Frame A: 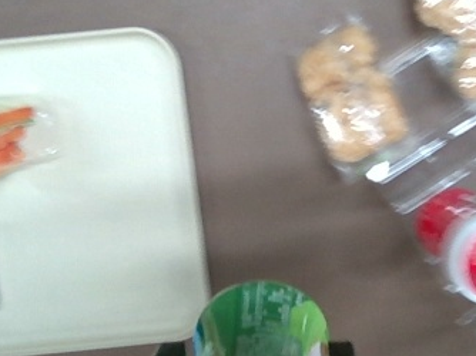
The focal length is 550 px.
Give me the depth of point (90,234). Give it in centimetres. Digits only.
48.2
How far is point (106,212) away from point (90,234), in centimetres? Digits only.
2.4
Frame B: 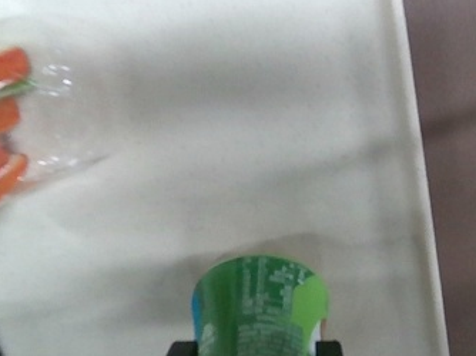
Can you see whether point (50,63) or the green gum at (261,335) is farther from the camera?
point (50,63)
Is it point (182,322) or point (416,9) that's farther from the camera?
point (182,322)
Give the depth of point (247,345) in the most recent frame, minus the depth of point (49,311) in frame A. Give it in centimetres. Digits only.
-34.2
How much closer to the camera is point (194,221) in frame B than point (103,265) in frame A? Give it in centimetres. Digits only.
27.9
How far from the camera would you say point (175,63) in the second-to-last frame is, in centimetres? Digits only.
45.1
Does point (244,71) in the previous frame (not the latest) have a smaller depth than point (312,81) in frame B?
No.
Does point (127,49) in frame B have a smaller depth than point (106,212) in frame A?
Yes.
